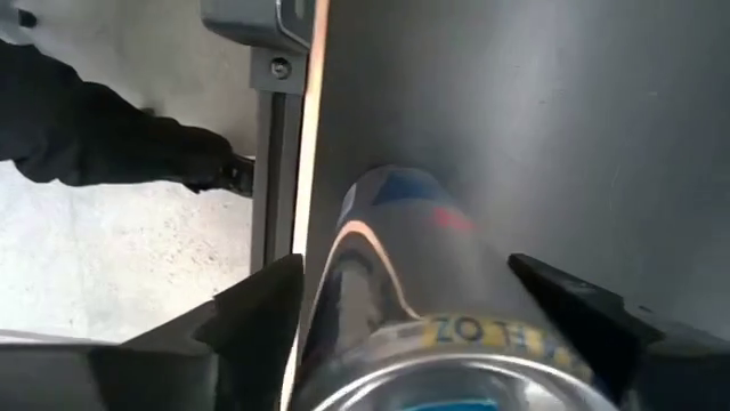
Operator: How far does the camera sit from the spot at pixel (x=128, y=376)?
Robot: Relative to the camera, the spot at pixel (x=128, y=376) sits at a depth of 40 millimeters.
Operator: Which is closer: the spot at pixel (x=284, y=58), the spot at pixel (x=64, y=283)?
Robot: Looking at the spot at pixel (x=284, y=58) and the spot at pixel (x=64, y=283), what sits nearer the lens is the spot at pixel (x=284, y=58).
Operator: Give me the range from the camera to the spot at pixel (x=532, y=77).
Robot: From the viewpoint of this photo, the spot at pixel (x=532, y=77) is 169 millimeters away.
Operator: How far does the spot at pixel (x=637, y=112) sit from the spot at pixel (x=284, y=58)?
Robot: The actual distance between the spot at pixel (x=284, y=58) and the spot at pixel (x=637, y=112) is close to 165 millimeters.
Operator: Please report the distance between the lens and the spot at pixel (x=302, y=308).
Robot: The z-distance from the camera to the spot at pixel (x=302, y=308) is 201 millimeters.
Operator: Need depth of the spot at pixel (x=637, y=112) from the camera.
Robot: Looking through the camera, the spot at pixel (x=637, y=112) is about 173 millimeters away.
Operator: What's the straight distance from the spot at pixel (x=128, y=376) over to the spot at pixel (x=302, y=308)?
Robot: The actual distance between the spot at pixel (x=128, y=376) and the spot at pixel (x=302, y=308) is close to 165 millimeters.
Operator: Can you tell how far the spot at pixel (x=664, y=136) is from the camera?
Robot: The range from the camera to the spot at pixel (x=664, y=136) is 176 millimeters.
